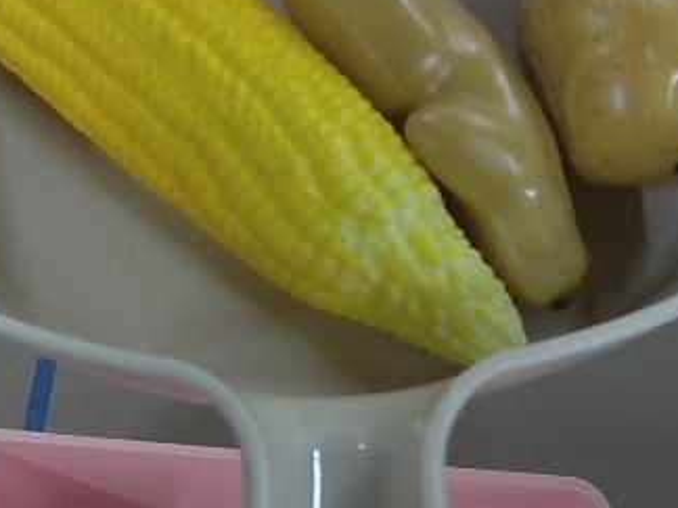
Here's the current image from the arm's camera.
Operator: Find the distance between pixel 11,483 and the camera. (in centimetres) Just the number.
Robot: 38.9
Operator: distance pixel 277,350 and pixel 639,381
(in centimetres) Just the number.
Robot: 34.6
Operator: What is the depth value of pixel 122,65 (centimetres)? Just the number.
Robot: 17.8
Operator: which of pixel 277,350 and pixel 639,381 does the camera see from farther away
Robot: pixel 639,381
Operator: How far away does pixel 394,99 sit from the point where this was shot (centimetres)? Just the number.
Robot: 17.5
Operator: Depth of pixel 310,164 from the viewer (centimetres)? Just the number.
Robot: 16.5
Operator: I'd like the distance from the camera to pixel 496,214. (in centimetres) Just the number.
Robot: 16.8
